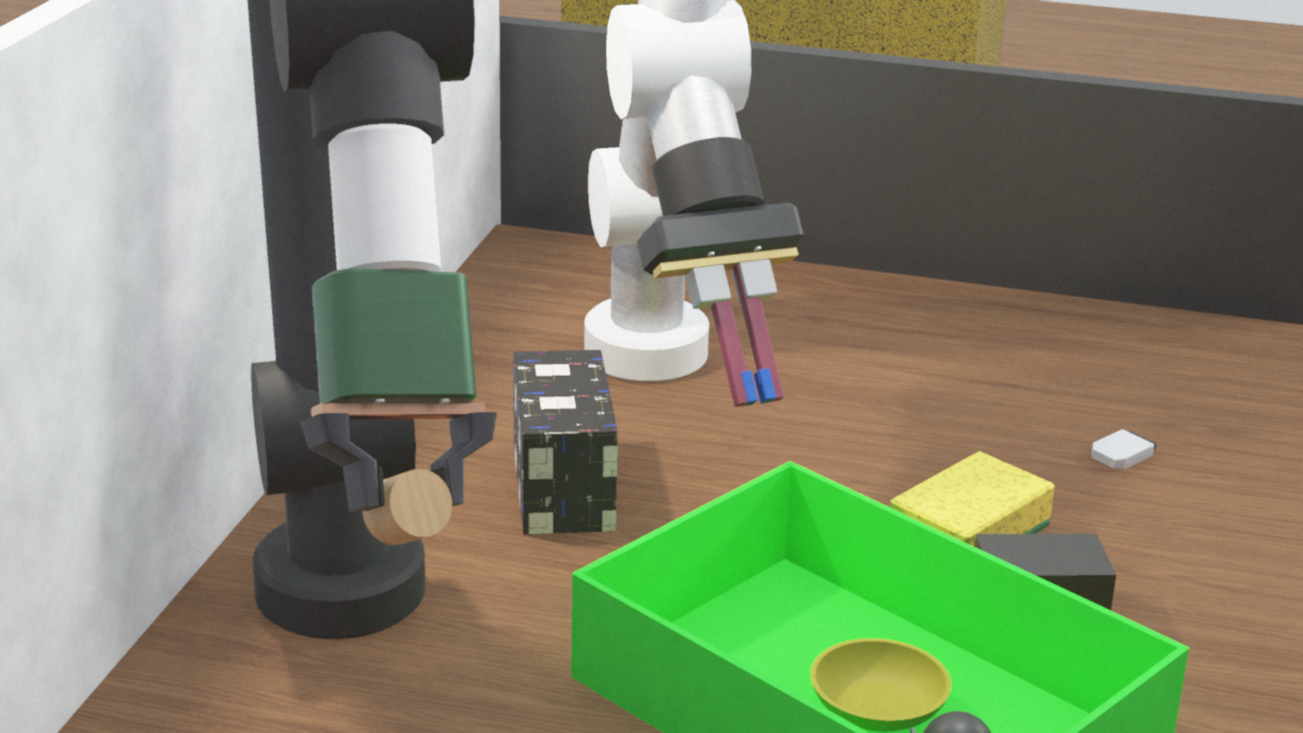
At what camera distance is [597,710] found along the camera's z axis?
48.33 inches

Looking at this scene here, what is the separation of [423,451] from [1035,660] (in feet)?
1.611

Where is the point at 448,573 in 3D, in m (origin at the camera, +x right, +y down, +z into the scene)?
(-0.135, 0.137, 1.359)

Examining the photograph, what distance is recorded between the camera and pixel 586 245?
1.859 metres

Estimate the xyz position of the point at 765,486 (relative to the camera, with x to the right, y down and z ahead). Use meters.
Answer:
(0.074, 0.079, 1.335)

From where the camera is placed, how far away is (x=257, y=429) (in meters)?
1.278

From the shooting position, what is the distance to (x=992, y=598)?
1.259 m

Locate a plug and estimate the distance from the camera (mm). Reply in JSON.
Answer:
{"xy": [1122, 449], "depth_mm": 1515}

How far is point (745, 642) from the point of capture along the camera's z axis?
4.234ft

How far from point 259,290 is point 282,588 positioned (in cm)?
22.4

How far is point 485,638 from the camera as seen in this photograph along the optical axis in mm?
1292

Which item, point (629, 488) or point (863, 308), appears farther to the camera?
point (863, 308)

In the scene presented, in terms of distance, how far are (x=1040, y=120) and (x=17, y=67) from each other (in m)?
0.964

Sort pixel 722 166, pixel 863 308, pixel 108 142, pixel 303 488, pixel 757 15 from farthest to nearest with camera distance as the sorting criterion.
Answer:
pixel 757 15
pixel 863 308
pixel 722 166
pixel 303 488
pixel 108 142

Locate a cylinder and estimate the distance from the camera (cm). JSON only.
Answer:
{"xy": [410, 508], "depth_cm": 96.2}

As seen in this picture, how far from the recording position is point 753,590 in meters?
1.345

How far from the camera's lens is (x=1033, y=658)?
1250 mm

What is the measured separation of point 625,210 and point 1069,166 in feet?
1.440

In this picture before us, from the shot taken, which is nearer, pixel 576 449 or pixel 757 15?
pixel 576 449
